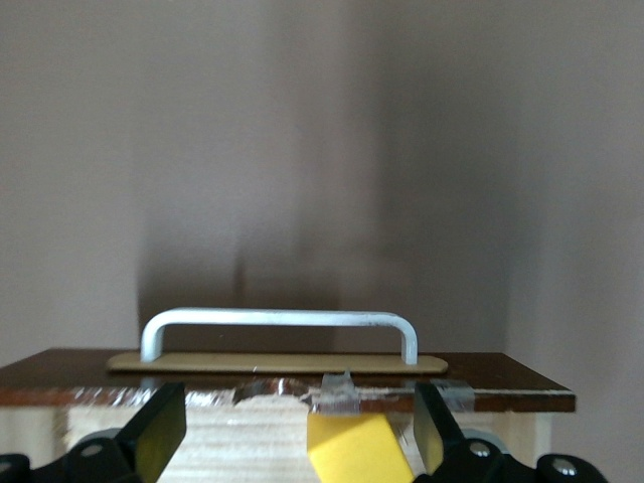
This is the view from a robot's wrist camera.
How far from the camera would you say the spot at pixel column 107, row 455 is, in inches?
4.1 in
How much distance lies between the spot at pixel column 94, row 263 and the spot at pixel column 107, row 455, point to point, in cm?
30.6 cm
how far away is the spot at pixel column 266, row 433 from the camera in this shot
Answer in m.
0.276 m
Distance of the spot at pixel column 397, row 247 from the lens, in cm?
37.6 cm
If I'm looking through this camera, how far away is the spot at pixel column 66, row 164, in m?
0.353 m
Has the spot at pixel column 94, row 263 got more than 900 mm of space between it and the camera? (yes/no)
no
